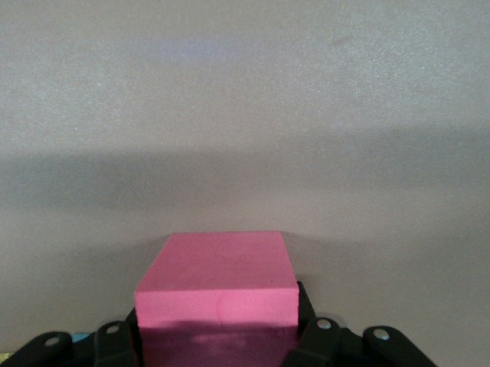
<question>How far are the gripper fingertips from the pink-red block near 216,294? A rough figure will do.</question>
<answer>6 cm</answer>
